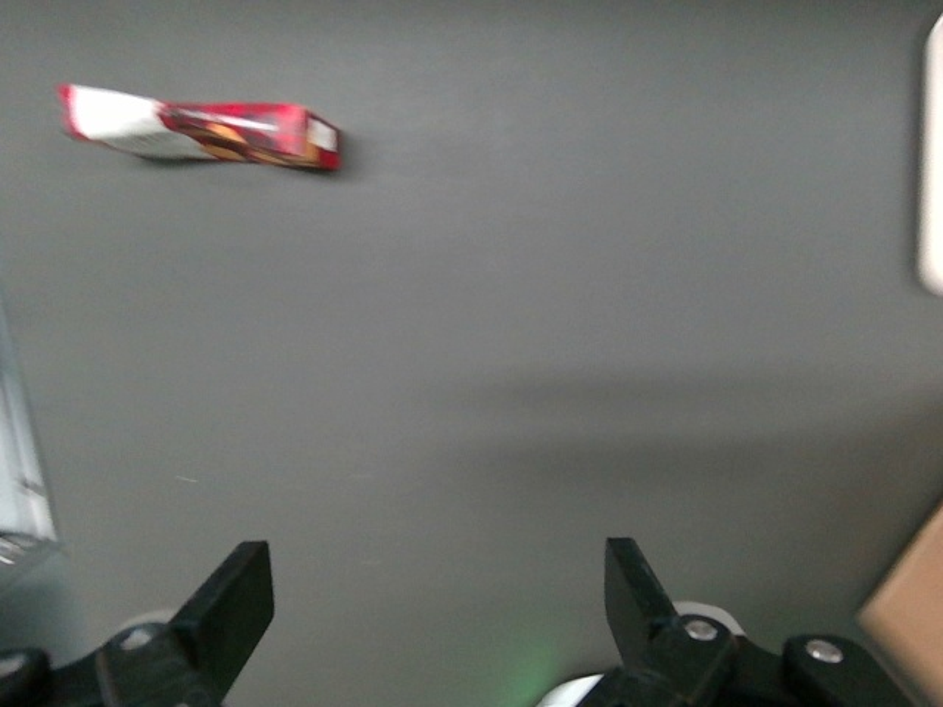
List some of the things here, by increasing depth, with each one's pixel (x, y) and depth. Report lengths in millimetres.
- red snack box: [282, 134], 474 mm
- clear plastic container: [28, 533], 703 mm

